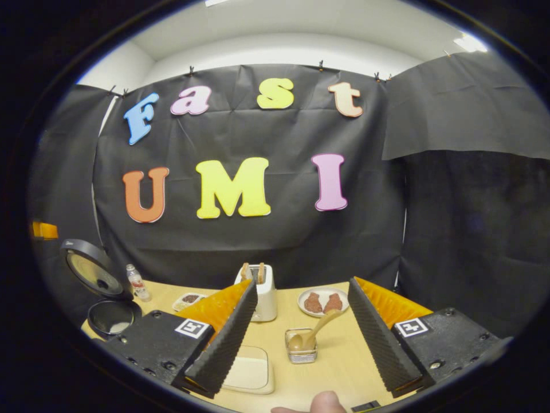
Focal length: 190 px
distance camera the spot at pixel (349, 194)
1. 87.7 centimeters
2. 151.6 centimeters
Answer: 1. 87.7 centimeters
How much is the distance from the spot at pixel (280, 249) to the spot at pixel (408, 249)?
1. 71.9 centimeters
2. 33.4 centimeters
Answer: 1. 71.9 centimeters
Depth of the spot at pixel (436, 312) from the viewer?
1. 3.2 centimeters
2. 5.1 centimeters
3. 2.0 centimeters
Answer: 2. 5.1 centimeters
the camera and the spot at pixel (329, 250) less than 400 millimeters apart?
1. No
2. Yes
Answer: 1. No
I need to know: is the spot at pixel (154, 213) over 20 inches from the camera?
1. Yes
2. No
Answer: 1. Yes
